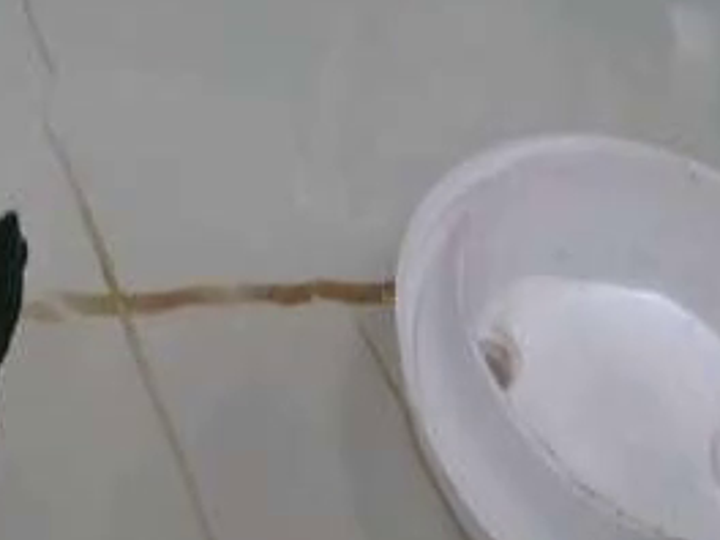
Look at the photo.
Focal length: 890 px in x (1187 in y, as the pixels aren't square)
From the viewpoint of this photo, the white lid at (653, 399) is 0.160 m away.
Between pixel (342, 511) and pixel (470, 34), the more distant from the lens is pixel (470, 34).
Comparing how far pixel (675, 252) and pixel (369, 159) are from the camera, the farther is pixel (369, 159).
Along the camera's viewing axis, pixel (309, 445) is 0.163 m out.
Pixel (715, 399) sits 0.161 m from the camera.
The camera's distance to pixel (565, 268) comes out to 0.175 m.
